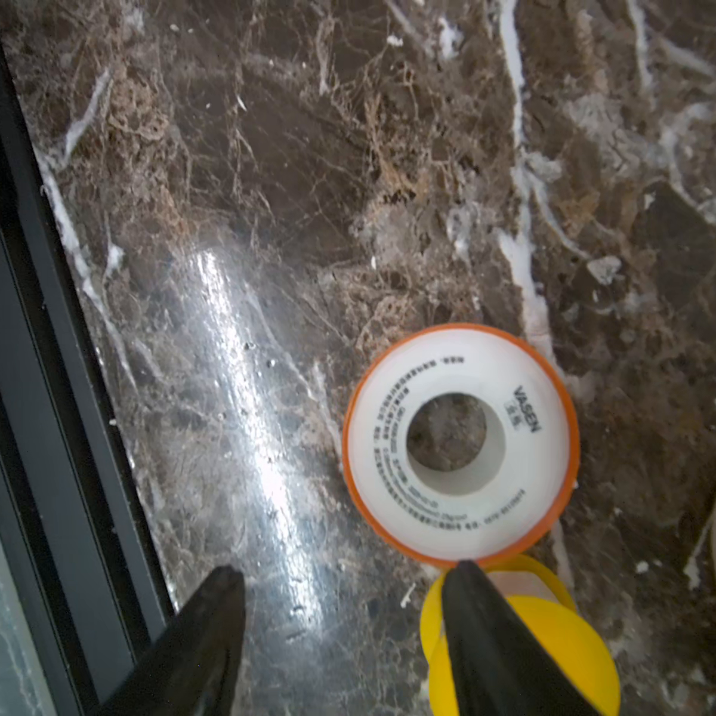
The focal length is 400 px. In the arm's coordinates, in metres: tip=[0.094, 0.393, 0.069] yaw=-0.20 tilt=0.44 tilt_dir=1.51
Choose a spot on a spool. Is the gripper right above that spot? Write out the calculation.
Spool: pixel (478, 513)
Going straight down, the gripper lands at: (355, 494)
Offset right in the picture: about 0.040 m
Offset up in the picture: about 0.004 m
Picture right, in the arm's axes = (cos(yaw), sin(yaw)) = (cos(-0.20), sin(-0.20)) = (0.980, -0.199)
Picture up, in the arm's axes = (-sin(yaw), cos(yaw)) = (0.199, 0.980)
Move = offset right * picture right + offset up * picture up = 0.040 * (0.980, -0.199) + 0.004 * (0.199, 0.980) = (0.040, -0.004) m
Target = tip + move = (0.094, 0.393) + (0.040, -0.004) = (0.134, 0.389) m
Distance to move = sqrt(0.040^2 + (-0.004)^2) = 0.040 m
Lined up (within 0.02 m)? 0.040 >= 0.02, so no
